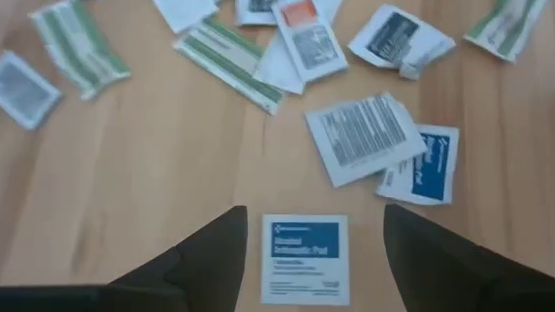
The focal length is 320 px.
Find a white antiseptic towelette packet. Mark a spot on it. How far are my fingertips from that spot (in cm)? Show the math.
Where the fingertips would meet: at (319, 217), depth ≈ 10.9 cm
White antiseptic towelette packet: at (400, 44), depth ≈ 21.0 cm
Ahead = object depth - fingertip depth = 21.0 - 10.9 = 10.1 cm
Right of the fingertips ≈ 6.3 cm
Down from the fingertips ≈ -9.5 cm
Distance = sqrt(ahead^2 + right^2 + down^2) = sqrt(10.1^2 + 6.3^2 + (-9.5)^2) = 15.2 cm
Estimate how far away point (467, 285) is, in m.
0.065
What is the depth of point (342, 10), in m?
0.222
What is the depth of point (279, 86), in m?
0.207
